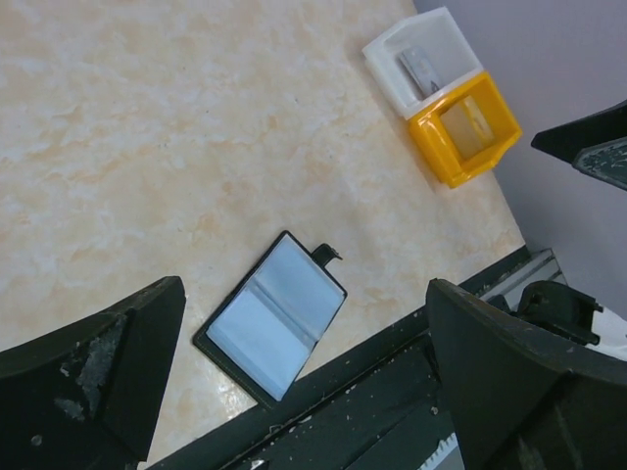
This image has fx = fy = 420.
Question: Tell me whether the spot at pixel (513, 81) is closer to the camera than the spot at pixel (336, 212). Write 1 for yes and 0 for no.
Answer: 0

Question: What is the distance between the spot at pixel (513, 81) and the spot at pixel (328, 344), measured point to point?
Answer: Just about 59.1cm.

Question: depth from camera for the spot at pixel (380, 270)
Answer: Looks like 52.8cm.

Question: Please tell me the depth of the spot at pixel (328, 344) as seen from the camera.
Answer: I'd estimate 45.3cm.

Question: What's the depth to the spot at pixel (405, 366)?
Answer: Maybe 50.1cm.

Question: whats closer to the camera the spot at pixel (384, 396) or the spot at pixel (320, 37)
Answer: It looks like the spot at pixel (384, 396) is nearer.

